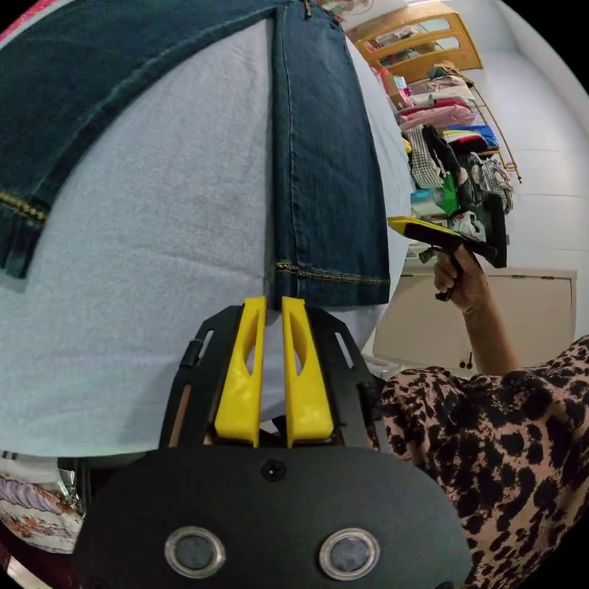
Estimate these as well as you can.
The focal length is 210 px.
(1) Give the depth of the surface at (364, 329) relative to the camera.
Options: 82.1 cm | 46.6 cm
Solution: 46.6 cm
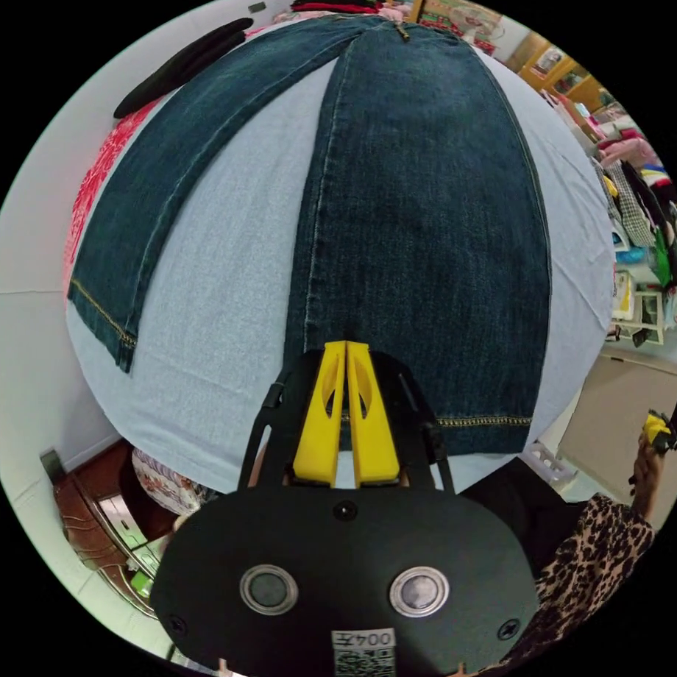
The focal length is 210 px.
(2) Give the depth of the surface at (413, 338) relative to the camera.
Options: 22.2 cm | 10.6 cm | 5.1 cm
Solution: 22.2 cm
